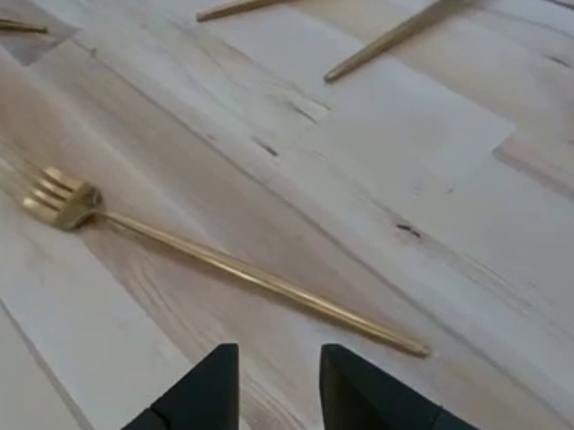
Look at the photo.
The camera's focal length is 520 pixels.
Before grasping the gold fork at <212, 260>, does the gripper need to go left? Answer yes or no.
Yes.
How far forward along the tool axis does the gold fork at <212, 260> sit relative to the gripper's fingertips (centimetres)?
Approximately 11.3 cm.
